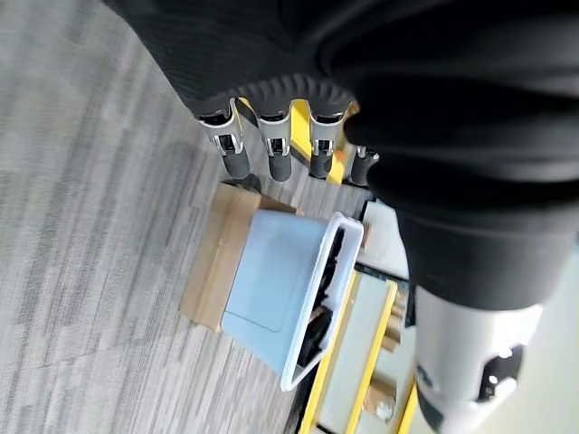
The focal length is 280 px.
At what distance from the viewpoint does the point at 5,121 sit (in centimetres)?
37.6

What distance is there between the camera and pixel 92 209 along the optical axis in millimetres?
511

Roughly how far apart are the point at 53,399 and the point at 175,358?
29.6 centimetres

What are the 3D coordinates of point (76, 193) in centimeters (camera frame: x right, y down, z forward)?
(-37.1, -6.8, 48.1)

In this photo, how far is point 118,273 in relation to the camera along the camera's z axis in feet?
1.93

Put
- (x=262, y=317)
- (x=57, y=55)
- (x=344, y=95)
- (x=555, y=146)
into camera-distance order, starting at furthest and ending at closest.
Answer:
1. (x=262, y=317)
2. (x=57, y=55)
3. (x=344, y=95)
4. (x=555, y=146)

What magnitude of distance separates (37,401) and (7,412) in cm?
4.6

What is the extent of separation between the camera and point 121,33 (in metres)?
0.45

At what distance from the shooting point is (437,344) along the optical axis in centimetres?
7.0

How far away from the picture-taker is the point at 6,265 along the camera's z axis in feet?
1.40

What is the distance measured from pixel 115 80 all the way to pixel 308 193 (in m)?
0.89

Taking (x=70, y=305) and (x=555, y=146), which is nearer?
(x=555, y=146)

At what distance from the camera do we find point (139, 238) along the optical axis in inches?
23.93

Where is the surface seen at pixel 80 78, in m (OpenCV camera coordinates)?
(-0.325, -0.235, 0.429)

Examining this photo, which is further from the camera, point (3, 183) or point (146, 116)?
point (146, 116)

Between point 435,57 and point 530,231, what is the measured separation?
0.03 metres

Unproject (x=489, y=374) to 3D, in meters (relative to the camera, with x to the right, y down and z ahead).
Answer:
(0.045, 0.033, 0.066)

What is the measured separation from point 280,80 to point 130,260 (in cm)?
63.9

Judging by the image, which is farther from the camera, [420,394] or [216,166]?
[216,166]

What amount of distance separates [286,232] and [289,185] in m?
0.48

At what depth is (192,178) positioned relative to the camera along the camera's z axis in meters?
0.68

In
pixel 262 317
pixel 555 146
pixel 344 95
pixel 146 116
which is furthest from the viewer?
pixel 262 317

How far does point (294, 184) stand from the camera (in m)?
1.16
